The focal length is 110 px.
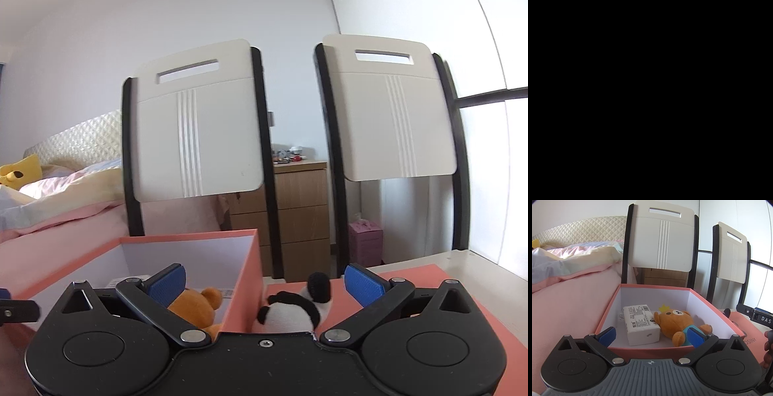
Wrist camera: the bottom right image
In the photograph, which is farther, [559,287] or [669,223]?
[669,223]

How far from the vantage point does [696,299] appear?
1.321 ft

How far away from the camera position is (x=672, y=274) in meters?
0.947

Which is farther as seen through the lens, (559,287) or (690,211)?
(690,211)

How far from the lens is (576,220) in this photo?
33.80 inches

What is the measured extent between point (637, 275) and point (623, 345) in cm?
85.9

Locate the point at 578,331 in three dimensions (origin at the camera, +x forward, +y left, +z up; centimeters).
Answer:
(13.4, 10.6, -4.4)

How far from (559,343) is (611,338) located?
63 mm

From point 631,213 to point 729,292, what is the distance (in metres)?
0.861

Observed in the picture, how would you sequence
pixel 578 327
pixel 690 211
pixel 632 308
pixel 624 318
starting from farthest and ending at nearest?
pixel 690 211
pixel 632 308
pixel 624 318
pixel 578 327

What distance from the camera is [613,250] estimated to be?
1.426ft

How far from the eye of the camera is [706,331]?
283 millimetres

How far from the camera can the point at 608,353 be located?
0.221 ft

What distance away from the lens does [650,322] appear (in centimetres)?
29.4

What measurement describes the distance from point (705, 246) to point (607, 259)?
110.4 centimetres

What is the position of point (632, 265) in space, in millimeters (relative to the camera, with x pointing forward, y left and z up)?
(446, 78, 144)

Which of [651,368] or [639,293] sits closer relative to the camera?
[651,368]

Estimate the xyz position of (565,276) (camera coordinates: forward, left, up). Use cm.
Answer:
(22.4, 22.3, 6.5)

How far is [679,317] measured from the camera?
0.292 metres

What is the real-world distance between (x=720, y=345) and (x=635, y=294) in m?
0.386

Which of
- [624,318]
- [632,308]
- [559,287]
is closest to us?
[559,287]

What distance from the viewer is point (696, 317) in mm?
404

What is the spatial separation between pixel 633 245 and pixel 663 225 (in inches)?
6.21
